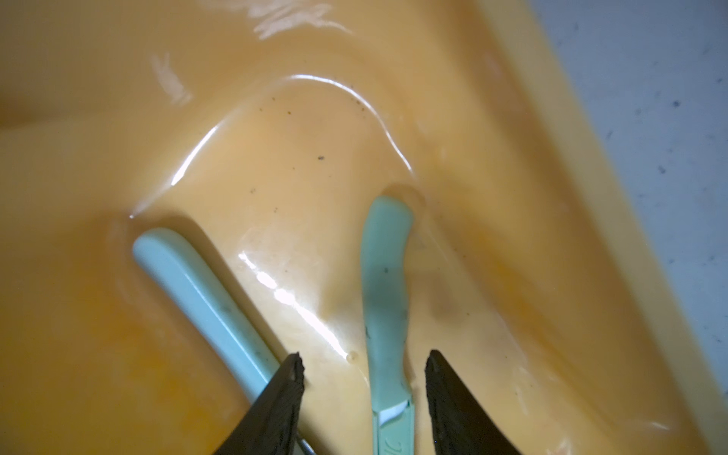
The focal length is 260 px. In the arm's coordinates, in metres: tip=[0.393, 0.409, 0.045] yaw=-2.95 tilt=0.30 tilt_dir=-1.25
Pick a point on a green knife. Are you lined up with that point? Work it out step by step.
Green knife: at (384, 283)
Where the gripper would land: (363, 339)
Offset right in the picture ≈ 0.009 m
Offset up in the picture ≈ 0.025 m
Picture right, in the arm's axes = (cos(yaw), sin(yaw)) = (cos(-2.95), sin(-2.95)) = (-0.982, -0.190)
Picture up, in the arm's axes = (-sin(yaw), cos(yaw)) = (0.190, -0.982)
Move = offset right × picture right + offset up × picture up = 0.009 × (-0.982, -0.190) + 0.025 × (0.190, -0.982) = (-0.004, -0.026) m
Goal = tip + move = (0.393, 0.409) + (-0.004, -0.026) = (0.389, 0.383) m
Distance to move = √((-0.004)² + (-0.026)²) = 0.026 m
Lined up (within 0.02 m)? 0.026 ≥ 0.02, so no
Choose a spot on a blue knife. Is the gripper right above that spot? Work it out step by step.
Blue knife: at (205, 291)
Where the gripper would land: (363, 339)
Offset right in the picture ≈ -0.066 m
Offset up in the picture ≈ 0.020 m
Picture right, in the arm's axes = (cos(yaw), sin(yaw)) = (cos(-2.95), sin(-2.95)) = (-0.982, -0.190)
Picture up, in the arm's axes = (-sin(yaw), cos(yaw)) = (0.190, -0.982)
Move = offset right × picture right + offset up × picture up = -0.066 × (-0.982, -0.190) + 0.020 × (0.190, -0.982) = (0.069, -0.007) m
Goal = tip + move = (0.393, 0.409) + (0.069, -0.007) = (0.462, 0.402) m
Distance to move = √(0.069² + (-0.007)²) = 0.069 m
Lined up (within 0.02 m)? 0.069 ≥ 0.02, so no
